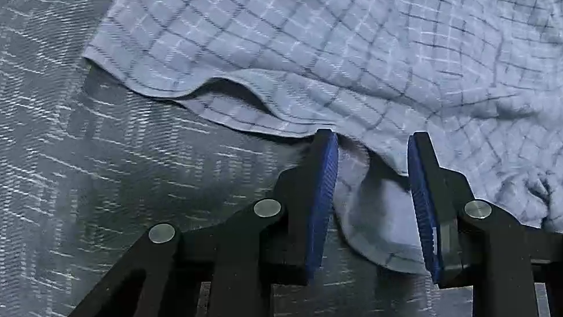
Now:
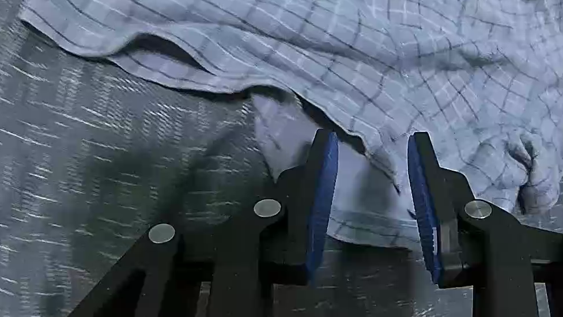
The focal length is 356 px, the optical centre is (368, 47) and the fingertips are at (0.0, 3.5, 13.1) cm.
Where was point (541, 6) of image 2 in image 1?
out of view
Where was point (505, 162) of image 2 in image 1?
[527, 198]
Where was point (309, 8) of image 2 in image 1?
[364, 58]
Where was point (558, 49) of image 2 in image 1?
out of view
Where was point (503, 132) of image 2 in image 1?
[523, 172]
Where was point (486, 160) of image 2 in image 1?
[510, 199]
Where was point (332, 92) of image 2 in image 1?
[384, 136]
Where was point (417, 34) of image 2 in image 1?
[461, 85]
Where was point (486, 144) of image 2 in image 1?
[508, 183]
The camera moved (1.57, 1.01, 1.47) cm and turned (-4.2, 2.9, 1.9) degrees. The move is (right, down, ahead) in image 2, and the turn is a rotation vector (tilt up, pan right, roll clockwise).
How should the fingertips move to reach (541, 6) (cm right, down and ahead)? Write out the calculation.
In image 1: out of view, so can't triangulate
Depth ≈ 29.3 cm
Right of the camera ≈ 15.6 cm
Down from the camera ≈ -3.8 cm
Offset = (right, down, depth) - fingertips = (15.6, -3.8, 29.3) - (0.0, 3.5, 13.1) = (15.6, -7.3, 16.2) cm
Would closing now pinch that exact spot? no
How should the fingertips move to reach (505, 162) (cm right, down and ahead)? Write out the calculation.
In image 1: (527, 198)
Lens distortion: too large to triangulate
Depth ≈ 18.0 cm
Right of the camera ≈ 7.6 cm
Down from the camera ≈ 6.4 cm
Offset = (right, down, depth) - fingertips = (7.6, 6.4, 18.0) - (0.0, 3.5, 13.1) = (7.6, 2.9, 4.9) cm
Would closing now pinch that exact spot? no
